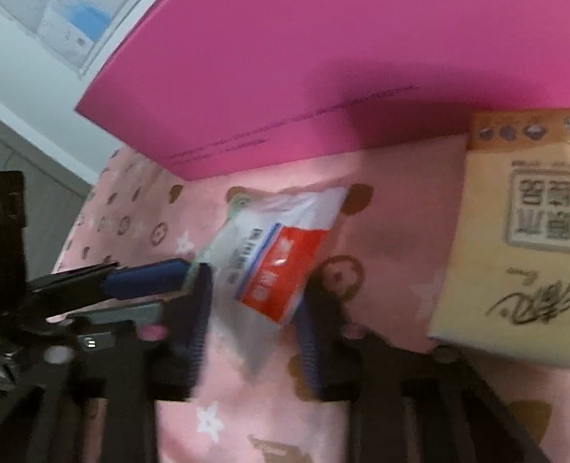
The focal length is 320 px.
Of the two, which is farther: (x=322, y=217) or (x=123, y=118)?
(x=123, y=118)

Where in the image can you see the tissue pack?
(538,242)

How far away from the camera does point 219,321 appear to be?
0.135 metres

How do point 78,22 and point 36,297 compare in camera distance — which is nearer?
point 36,297

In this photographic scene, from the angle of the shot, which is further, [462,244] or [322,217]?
[322,217]

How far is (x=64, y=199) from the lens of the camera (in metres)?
1.153

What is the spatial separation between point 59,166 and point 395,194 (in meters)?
1.469

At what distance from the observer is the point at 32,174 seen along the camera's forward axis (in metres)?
1.027

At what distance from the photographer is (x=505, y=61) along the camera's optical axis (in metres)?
0.071

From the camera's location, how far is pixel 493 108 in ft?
0.302

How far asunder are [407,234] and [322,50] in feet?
0.235

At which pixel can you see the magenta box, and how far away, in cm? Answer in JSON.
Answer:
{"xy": [389, 12], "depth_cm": 7.1}

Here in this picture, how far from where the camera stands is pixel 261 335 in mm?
121

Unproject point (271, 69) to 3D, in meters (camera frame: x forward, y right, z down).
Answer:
(0.105, -0.004, -0.060)

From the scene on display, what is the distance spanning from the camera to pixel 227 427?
0.114m

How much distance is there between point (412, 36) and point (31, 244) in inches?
58.64

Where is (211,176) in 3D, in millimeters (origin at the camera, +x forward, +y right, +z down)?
(213, -51, -38)

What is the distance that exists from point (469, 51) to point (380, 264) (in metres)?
0.080

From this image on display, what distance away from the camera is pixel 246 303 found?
122mm
